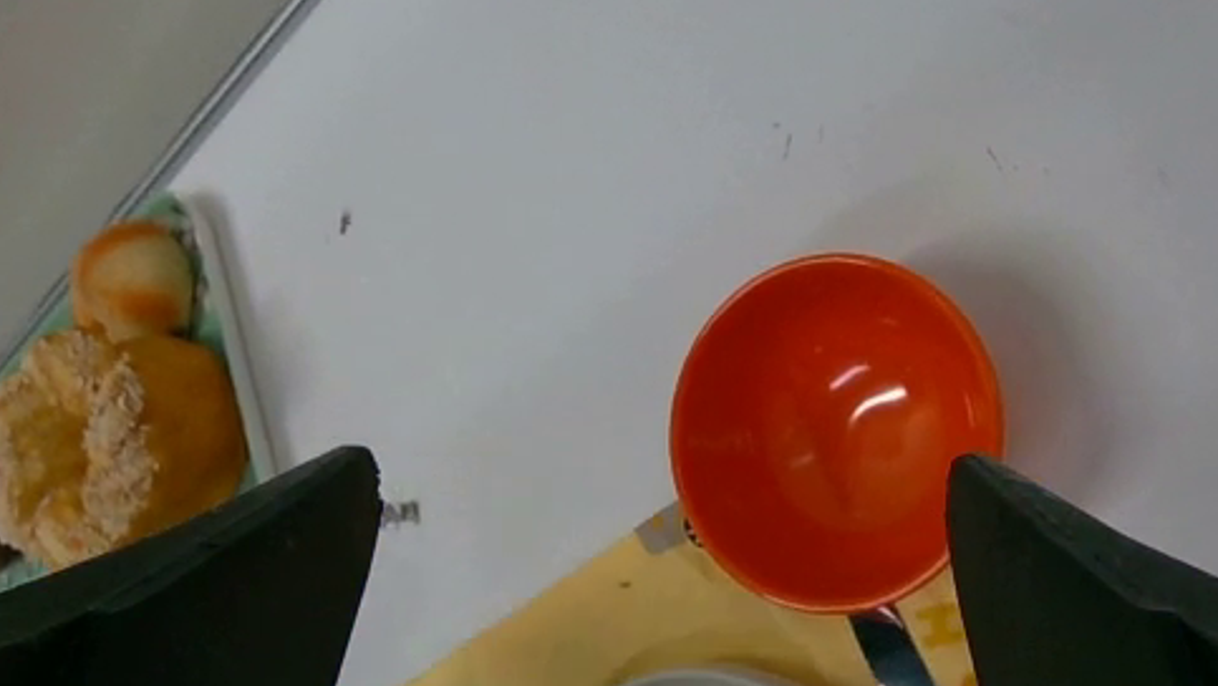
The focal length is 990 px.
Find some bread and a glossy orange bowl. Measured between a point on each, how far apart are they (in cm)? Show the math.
Bread: at (132, 268), depth ~ 57.5 cm
Glossy orange bowl: at (838, 382), depth ~ 33.3 cm
Difference across the image ~ 38.2 cm
Depth difference = 57.5 - 33.3 = 24.2 cm
Straight-line distance = sqrt(difference across the image**2 + depth difference**2) = sqrt(38.2**2 + 24.2**2) = 45.2 cm
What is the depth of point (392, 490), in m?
0.487
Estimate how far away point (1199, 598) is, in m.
0.087
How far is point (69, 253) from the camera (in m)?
0.713
